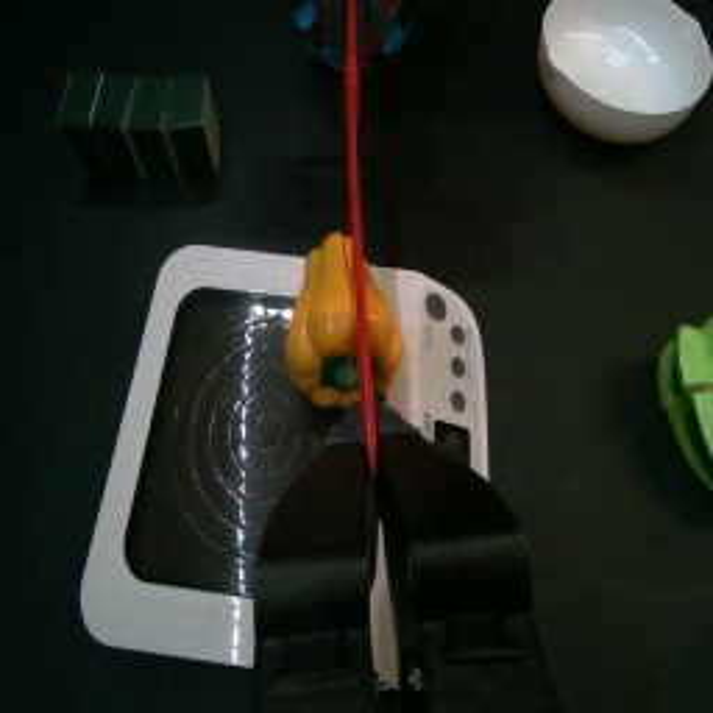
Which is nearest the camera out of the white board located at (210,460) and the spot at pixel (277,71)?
That's the white board located at (210,460).
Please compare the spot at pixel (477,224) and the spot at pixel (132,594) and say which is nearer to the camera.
Pretty sure it's the spot at pixel (132,594).
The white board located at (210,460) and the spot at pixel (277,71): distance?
Looks like 24.9 cm.
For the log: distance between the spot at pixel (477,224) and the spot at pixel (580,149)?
Roughly 10.5 cm.
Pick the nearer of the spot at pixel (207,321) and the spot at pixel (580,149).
Should be the spot at pixel (207,321).
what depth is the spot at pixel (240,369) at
Looks like 23.8 cm.
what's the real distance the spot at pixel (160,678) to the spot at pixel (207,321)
Looks like 13.6 cm.
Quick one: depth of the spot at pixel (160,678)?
Roughly 20.8 cm from the viewpoint.
